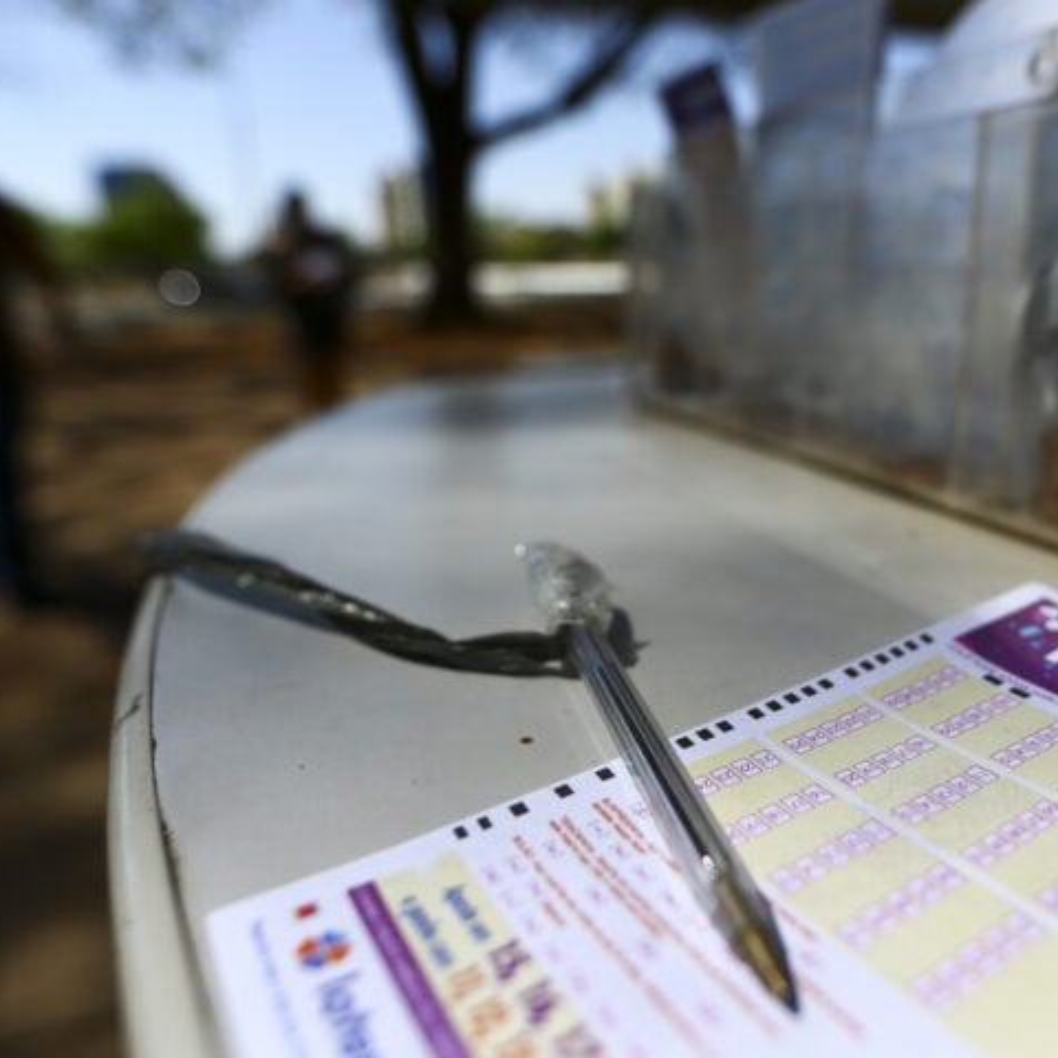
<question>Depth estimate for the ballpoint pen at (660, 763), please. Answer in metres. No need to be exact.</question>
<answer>About 0.20 metres.</answer>
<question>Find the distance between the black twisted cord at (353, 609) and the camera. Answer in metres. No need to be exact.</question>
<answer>About 0.25 metres.</answer>
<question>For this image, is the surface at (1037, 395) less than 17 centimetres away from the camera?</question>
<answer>No.</answer>
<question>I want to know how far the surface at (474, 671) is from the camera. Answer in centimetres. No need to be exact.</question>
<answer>About 23 centimetres.</answer>
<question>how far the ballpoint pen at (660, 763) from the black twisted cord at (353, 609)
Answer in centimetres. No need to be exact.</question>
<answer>About 9 centimetres.</answer>
